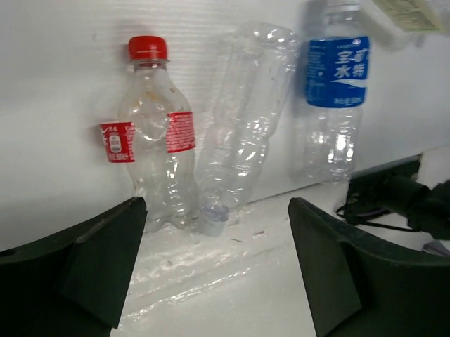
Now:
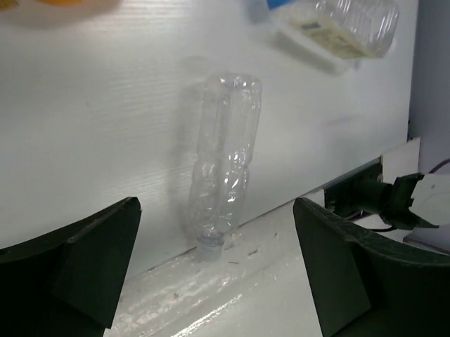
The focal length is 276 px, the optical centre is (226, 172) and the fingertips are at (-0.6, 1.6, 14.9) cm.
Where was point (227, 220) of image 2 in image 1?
[235, 195]
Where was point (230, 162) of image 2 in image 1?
[249, 131]
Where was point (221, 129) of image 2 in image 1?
[245, 92]
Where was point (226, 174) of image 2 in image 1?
[241, 144]
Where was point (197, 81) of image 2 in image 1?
[226, 30]
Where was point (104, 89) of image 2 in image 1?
[114, 22]
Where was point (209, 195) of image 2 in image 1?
[219, 164]
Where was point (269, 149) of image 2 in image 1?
[297, 124]
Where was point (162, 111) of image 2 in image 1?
[181, 61]
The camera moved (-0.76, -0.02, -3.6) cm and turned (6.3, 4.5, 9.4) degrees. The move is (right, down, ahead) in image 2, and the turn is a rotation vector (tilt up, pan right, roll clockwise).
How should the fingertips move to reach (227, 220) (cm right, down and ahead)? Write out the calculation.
Same point in image 1: (235, 195)
Lens distortion: small
Corrected for the turn = (235, 195) rotated by (-6.3, -4.5, -9.4) degrees = (220, 226)
Parallax in x = 220 - 227 = -7 px, too small to triangulate
Depth: about 30.8 cm
Right of the camera = (x - centre x) * depth / focal length = (227 - 226) * 30.8 / 276 = 0.1 cm
Down from the camera = (y - centre y) * depth / focal length = (220 - 172) * 30.8 / 276 = 5.4 cm
Offset = (right, down, depth) - fingertips = (0.1, 5.4, 30.8) - (-0.6, 1.6, 14.9) = (0.7, 3.8, 15.9) cm
Between the fingers? no
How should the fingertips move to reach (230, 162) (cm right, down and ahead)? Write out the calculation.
Same point in image 1: (249, 131)
Lens distortion: small
Corrected for the turn = (249, 131) rotated by (-6.3, -4.5, -9.4) degrees = (223, 160)
Parallax in x = 223 - 230 = -7 px, too small to triangulate
Depth: about 29.8 cm
Right of the camera = (x - centre x) * depth / focal length = (230 - 226) * 29.8 / 276 = 0.4 cm
Down from the camera = (y - centre y) * depth / focal length = (162 - 172) * 29.8 / 276 = -1.1 cm
Offset = (right, down, depth) - fingertips = (0.4, -1.1, 29.8) - (-0.6, 1.6, 14.9) = (1.0, -2.7, 14.9) cm
Between the fingers? no
